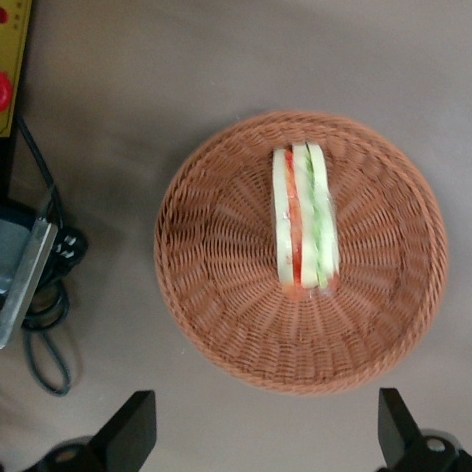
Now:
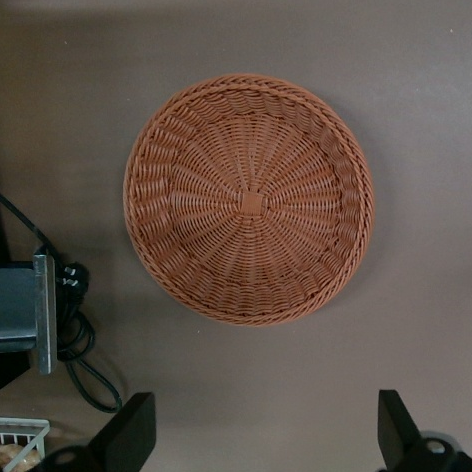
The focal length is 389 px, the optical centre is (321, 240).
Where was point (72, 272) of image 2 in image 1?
[71, 241]
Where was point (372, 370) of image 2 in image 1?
[344, 460]
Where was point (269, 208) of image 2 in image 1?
hidden
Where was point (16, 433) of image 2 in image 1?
out of view
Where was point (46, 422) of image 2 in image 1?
out of view
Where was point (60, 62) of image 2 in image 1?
[154, 9]
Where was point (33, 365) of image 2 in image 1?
out of view
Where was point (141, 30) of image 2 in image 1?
[261, 15]
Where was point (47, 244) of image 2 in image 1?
[55, 198]
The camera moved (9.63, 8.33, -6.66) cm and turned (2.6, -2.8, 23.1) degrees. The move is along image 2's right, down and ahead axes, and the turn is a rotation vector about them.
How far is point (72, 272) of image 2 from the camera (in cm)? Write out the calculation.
Same point in image 1: (71, 241)
Lens distortion: small
Corrected for the turn = (71, 241) rotated by (-2.6, 2.8, -23.1) degrees = (118, 350)
Parallax in y = 350 − 272 = 78 px
Pixels from centre = 350 − 240 = 110 px
Depth = (focal length × move down − pixels from centre × move ahead) / parallax = (389 × 8.33 − 110 × (-6.66)) / 78 = (3240.37 − (-732.6)) / 78 = 3972.97 / 78 = 50.9 cm
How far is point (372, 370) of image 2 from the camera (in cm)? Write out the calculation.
Same point in image 1: (344, 460)
Lens distortion: small
Corrected for the turn = (344, 460) rotated by (-2.6, 2.8, -23.1) degrees = (455, 454)
Parallax in y = 454 − 370 = 84 px
Pixels from centre = 454 − 240 = 214 px
Depth = (focal length × move down − pixels from centre × move ahead) / parallax = (389 × 8.33 − 214 × (-6.66)) / 84 = (3240.37 − (-1425.24)) / 84 = 4665.61 / 84 = 55.5 cm
